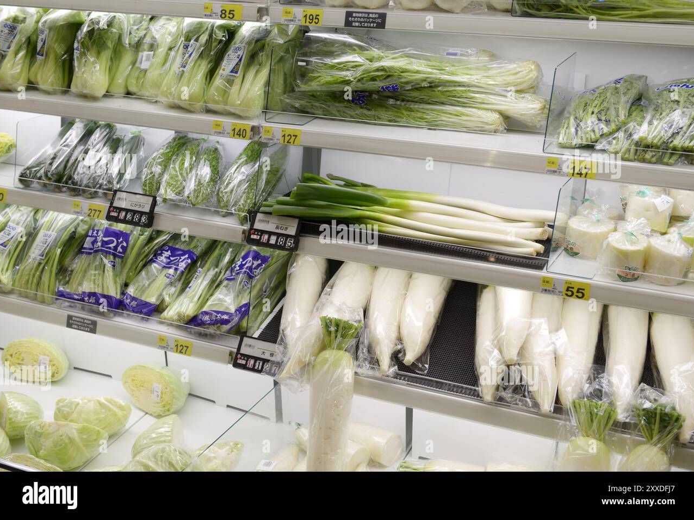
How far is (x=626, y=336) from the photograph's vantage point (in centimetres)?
195

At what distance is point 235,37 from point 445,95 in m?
0.94

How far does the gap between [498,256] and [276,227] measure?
30.5 inches

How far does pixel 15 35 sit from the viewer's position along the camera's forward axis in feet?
8.70

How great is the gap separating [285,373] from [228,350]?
0.98 feet

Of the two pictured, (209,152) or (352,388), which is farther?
(209,152)

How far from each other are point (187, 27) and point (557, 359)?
1956 millimetres

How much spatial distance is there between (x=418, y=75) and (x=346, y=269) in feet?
2.46

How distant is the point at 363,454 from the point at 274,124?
1176 millimetres

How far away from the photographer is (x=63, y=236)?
2716 mm

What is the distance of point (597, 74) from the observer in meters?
2.22

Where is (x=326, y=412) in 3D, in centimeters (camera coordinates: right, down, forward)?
(-6, 47, 186)

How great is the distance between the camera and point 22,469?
193 cm

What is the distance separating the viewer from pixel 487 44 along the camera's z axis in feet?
7.52

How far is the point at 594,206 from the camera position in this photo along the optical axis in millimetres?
2132

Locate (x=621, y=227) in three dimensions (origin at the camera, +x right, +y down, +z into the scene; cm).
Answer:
(90, -11, 198)

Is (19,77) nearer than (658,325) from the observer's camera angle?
No

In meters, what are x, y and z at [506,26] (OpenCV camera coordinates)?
(0.47, -0.69, 1.79)

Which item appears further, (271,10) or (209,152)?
(209,152)

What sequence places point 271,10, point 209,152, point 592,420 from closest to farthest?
point 592,420
point 271,10
point 209,152

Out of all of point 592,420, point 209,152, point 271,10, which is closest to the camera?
point 592,420

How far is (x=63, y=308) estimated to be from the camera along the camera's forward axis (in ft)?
8.38

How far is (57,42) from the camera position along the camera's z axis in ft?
8.58
